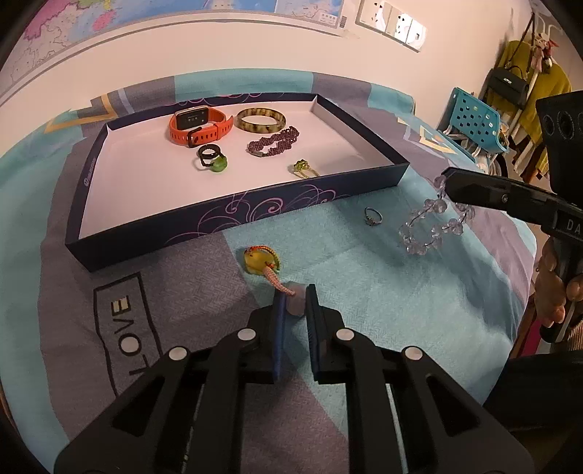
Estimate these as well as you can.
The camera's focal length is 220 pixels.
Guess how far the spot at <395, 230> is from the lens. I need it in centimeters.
Approximately 18.2 cm.
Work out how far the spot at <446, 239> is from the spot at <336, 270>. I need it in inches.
Approximately 5.4 in.
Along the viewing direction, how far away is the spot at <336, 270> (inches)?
Approximately 5.8 in.
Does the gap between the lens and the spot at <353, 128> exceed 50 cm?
No.
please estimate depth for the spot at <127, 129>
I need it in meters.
Approximately 0.190 m.
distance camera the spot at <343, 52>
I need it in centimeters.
Approximately 34.4 cm.
